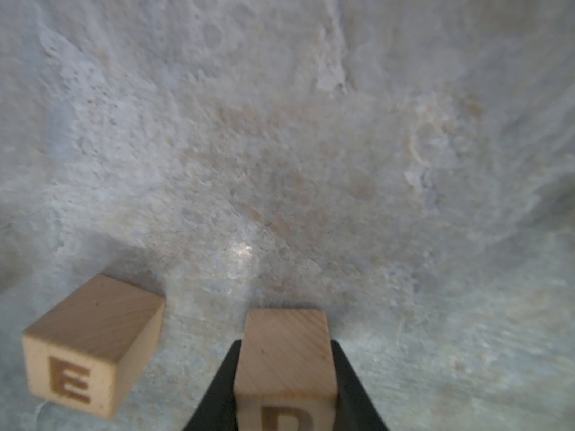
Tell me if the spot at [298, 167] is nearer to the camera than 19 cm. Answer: yes
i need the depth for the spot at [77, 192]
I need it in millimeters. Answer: It's about 89 mm away.
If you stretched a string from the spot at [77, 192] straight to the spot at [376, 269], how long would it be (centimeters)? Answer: It comes to 11.1 cm.
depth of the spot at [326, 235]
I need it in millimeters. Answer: Looks like 84 mm.
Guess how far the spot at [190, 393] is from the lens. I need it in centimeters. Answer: Roughly 12.5 cm from the viewpoint.
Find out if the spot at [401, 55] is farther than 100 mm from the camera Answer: no
